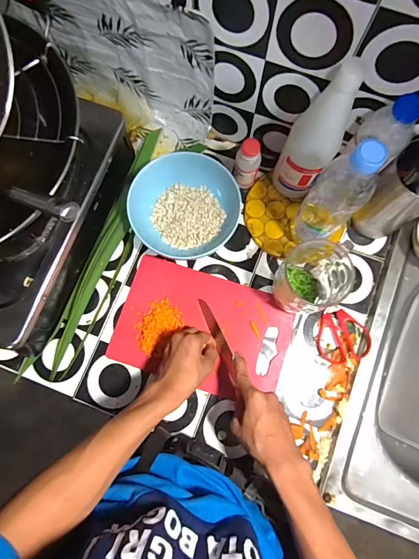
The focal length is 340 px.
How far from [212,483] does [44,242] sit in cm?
38.7

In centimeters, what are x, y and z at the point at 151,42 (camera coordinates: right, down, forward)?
(-8.1, -33.0, 47.8)

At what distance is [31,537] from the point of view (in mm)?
310

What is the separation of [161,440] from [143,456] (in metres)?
0.030

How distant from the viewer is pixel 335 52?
1.309ft

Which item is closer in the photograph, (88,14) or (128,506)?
(128,506)

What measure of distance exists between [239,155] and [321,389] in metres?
0.388

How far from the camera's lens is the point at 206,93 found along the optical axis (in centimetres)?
53.3

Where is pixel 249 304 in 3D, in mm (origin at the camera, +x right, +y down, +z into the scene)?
(65, 42, 566)

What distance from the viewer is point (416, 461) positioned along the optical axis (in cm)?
59.1

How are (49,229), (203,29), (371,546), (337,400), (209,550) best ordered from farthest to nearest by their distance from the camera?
(371,546) > (337,400) > (49,229) > (203,29) > (209,550)

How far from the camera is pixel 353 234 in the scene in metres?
0.601

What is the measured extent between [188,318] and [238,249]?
0.147 m

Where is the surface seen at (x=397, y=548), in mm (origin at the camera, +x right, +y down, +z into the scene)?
(639, 917, 1164)

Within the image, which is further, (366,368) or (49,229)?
(366,368)

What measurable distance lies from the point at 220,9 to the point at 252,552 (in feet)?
1.910

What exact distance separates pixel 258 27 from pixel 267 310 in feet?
1.257

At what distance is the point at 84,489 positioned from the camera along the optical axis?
0.353m

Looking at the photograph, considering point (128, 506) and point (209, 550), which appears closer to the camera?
point (209, 550)

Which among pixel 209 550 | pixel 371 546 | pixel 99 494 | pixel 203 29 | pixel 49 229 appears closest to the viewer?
pixel 209 550

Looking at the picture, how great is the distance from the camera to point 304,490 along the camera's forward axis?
0.382 meters

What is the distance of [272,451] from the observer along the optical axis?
40.5cm

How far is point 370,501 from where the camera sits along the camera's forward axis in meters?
0.506
